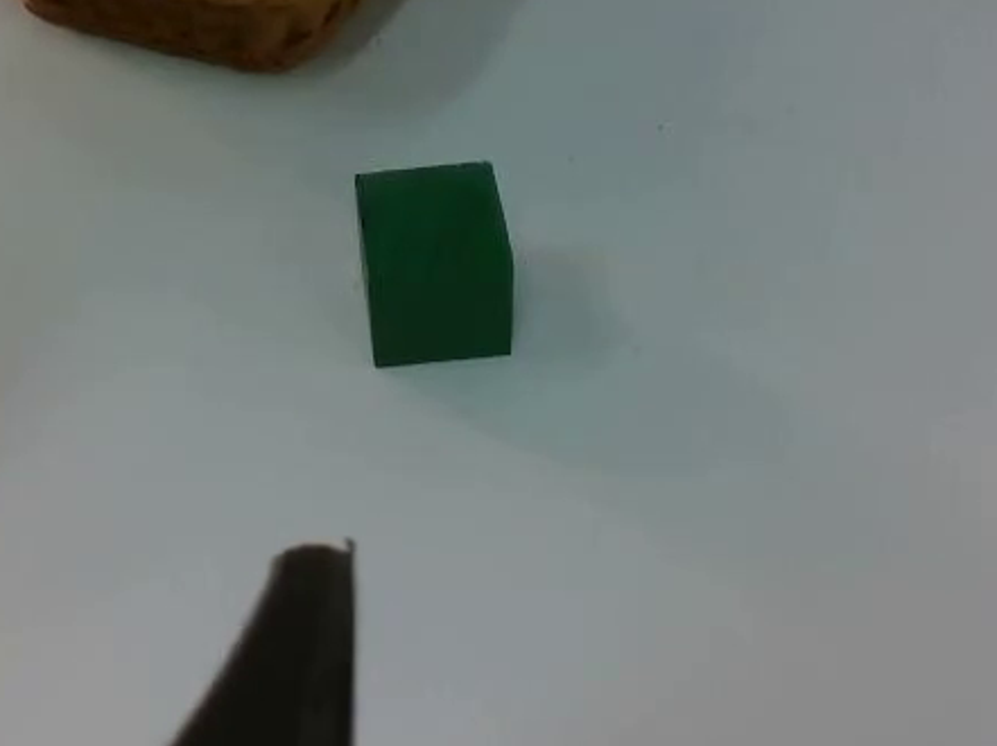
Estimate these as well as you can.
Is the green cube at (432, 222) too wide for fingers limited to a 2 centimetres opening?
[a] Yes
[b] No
[a]
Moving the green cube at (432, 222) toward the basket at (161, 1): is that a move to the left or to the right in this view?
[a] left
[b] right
[a]
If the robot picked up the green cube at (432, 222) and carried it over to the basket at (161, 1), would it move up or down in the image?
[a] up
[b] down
[a]
